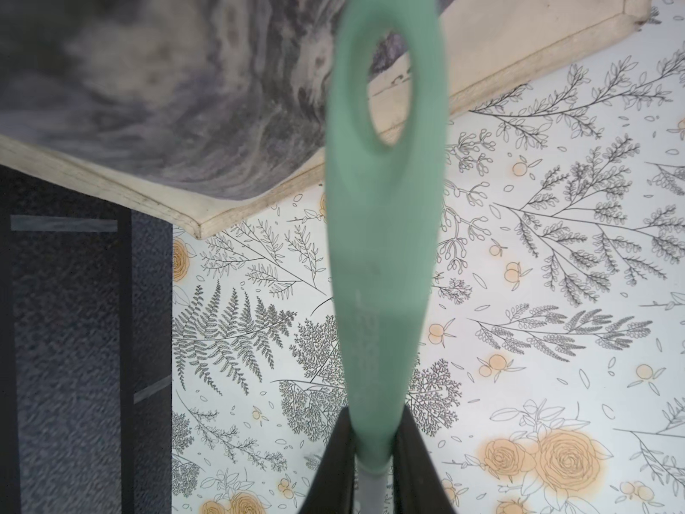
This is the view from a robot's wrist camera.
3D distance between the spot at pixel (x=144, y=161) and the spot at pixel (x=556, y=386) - 254 millimeters
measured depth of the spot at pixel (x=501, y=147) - 193 millimeters
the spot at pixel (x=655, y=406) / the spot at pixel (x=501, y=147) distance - 190 millimeters
